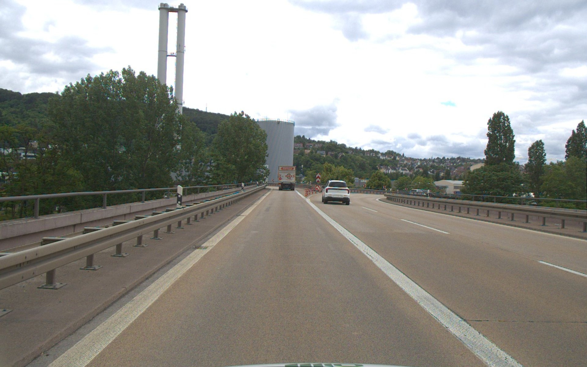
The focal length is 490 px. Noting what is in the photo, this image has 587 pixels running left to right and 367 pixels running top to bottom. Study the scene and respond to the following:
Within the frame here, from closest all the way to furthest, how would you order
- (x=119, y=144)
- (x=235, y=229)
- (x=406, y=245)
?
(x=406, y=245) → (x=235, y=229) → (x=119, y=144)

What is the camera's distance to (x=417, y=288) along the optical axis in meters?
7.29

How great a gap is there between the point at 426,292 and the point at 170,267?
437cm

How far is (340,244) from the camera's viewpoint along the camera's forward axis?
12.4m

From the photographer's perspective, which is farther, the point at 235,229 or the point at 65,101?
the point at 65,101

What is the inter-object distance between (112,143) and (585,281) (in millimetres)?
73871

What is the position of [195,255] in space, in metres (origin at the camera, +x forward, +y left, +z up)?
(10.16, 2.13, -1.46)

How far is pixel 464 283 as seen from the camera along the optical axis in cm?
778

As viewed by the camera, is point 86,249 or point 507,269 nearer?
point 86,249

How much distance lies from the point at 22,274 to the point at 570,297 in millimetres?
6851

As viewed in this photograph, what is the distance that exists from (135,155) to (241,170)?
16.3 meters

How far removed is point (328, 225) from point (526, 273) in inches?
383

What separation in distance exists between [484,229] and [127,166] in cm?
6852

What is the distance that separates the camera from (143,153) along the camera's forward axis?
7419cm

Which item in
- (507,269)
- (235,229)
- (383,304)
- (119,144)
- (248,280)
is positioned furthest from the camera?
(119,144)

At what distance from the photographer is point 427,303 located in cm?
638

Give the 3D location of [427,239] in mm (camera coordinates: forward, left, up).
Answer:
(13977, -3667, -1589)

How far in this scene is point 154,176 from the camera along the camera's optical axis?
74762mm

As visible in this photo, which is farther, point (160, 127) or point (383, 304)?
point (160, 127)

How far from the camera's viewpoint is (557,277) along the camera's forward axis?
8336 millimetres

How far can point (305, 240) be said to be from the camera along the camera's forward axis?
13.3m

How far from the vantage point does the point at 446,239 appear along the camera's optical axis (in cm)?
1394

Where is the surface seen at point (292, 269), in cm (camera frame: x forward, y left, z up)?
(879, 10, -151)
